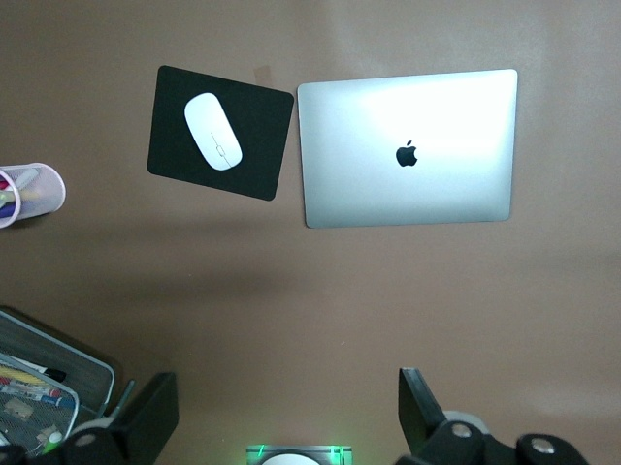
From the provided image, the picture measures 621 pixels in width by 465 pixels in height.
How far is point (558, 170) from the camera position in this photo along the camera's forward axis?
1.770 feet

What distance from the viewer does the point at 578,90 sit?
512mm

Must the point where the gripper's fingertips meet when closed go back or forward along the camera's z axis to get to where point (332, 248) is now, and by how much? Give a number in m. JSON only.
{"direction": "forward", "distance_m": 0.430}

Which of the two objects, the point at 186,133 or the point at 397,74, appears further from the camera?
the point at 186,133

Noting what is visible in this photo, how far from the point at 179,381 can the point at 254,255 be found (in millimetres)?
283

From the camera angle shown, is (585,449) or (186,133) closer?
(186,133)

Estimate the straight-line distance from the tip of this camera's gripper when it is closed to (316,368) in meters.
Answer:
0.511

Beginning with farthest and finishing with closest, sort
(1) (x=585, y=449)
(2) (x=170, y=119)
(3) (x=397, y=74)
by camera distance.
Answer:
(1) (x=585, y=449) > (2) (x=170, y=119) > (3) (x=397, y=74)

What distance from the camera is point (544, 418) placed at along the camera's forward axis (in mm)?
635

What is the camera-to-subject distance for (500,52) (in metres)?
0.510

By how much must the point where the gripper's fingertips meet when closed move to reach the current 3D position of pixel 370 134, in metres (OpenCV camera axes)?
(0.092, -0.210, 0.377)

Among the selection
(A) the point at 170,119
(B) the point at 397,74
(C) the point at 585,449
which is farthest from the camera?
(C) the point at 585,449

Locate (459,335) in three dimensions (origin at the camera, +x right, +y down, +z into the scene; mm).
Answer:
(238, 162, 612)

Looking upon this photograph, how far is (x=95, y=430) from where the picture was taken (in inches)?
4.25

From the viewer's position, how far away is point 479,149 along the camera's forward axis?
1.755 ft

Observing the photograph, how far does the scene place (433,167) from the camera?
0.546 metres

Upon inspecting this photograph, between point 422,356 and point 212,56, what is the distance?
57.2cm

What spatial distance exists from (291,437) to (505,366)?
395 millimetres

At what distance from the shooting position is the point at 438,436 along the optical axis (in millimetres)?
103

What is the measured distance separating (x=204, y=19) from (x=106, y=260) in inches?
16.22

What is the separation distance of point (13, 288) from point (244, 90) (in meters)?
0.539

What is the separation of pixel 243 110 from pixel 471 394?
1.949 feet

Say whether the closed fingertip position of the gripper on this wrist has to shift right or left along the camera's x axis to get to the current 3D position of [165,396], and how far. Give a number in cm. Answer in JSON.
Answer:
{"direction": "left", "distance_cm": 4.5}

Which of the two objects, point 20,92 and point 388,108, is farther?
point 20,92

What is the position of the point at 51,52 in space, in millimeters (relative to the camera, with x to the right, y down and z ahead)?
(-392, -276, 558)

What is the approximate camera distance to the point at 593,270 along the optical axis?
569 mm

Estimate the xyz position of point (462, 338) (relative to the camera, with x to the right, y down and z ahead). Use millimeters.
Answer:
(243, 167, 612)
